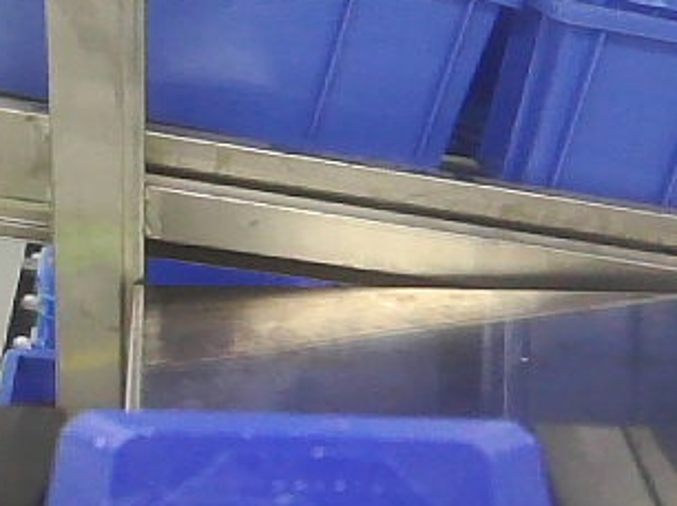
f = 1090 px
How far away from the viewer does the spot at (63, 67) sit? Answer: roughly 69.1 centimeters
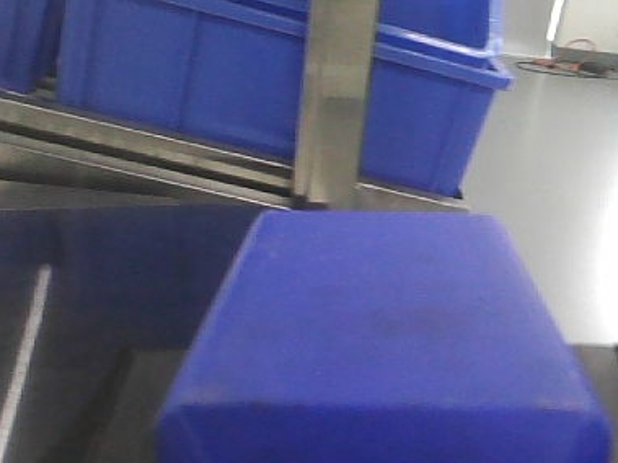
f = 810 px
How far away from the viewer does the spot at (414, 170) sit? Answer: roughly 89.0 centimeters
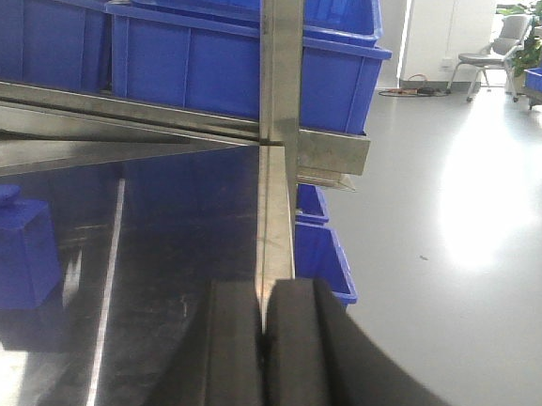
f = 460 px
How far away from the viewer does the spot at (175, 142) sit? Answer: roughly 76.9 centimeters
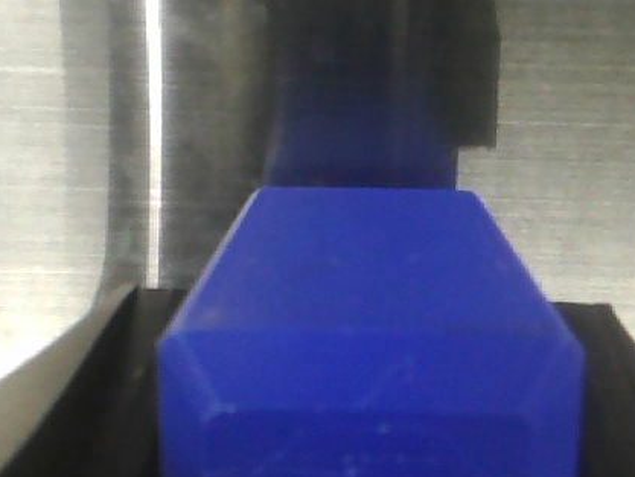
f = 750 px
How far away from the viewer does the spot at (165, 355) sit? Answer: roughly 7.8 centimeters
